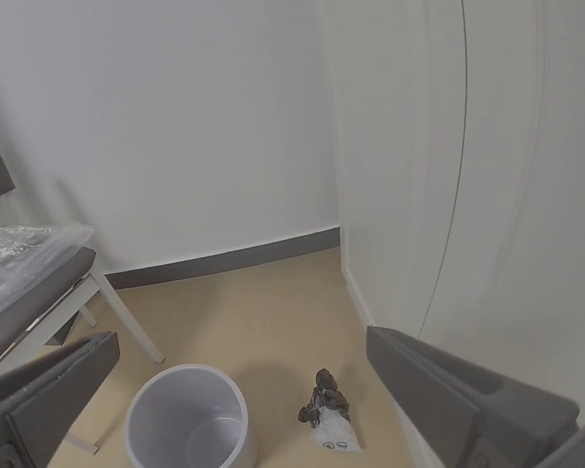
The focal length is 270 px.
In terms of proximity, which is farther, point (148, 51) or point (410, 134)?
point (148, 51)

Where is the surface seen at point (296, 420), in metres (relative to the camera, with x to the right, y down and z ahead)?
(0.026, 0.447, 0.594)

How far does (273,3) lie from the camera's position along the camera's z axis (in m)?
0.551

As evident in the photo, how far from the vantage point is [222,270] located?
1.030 meters

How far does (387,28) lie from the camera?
0.833 ft

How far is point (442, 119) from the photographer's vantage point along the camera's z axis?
0.768 feet

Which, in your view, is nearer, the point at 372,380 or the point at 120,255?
the point at 372,380

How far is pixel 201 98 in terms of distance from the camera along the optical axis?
0.660 m

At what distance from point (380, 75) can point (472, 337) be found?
1.065 feet

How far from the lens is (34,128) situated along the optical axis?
56.7 cm

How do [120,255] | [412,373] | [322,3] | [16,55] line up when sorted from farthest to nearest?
[120,255], [16,55], [322,3], [412,373]

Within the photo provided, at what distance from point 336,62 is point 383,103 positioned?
0.561ft

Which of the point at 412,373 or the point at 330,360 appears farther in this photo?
the point at 330,360

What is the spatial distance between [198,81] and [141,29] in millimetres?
217

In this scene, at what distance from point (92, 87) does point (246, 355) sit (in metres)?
0.903

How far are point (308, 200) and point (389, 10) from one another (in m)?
0.704

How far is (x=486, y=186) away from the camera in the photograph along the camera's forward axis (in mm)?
207

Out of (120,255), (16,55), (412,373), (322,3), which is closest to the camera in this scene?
(412,373)

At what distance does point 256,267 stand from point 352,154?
0.656m

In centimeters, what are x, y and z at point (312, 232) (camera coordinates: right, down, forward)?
(7.6, -0.4, 100.6)

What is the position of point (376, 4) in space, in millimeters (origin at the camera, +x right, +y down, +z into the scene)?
(112, -261, 249)

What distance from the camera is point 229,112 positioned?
0.701 m

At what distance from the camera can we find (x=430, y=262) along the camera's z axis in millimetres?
329
